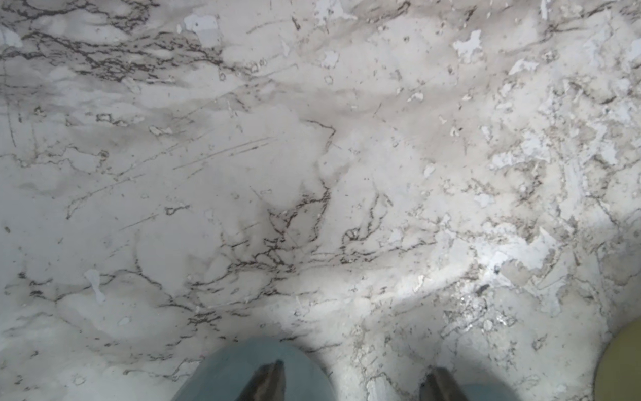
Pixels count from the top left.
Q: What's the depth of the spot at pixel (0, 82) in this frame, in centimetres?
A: 16.6cm
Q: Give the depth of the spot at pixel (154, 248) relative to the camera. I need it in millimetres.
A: 168mm
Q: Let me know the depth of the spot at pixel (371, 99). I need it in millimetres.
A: 158mm
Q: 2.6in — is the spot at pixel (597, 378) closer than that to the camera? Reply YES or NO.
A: NO
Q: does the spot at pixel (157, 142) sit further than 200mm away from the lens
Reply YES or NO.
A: NO
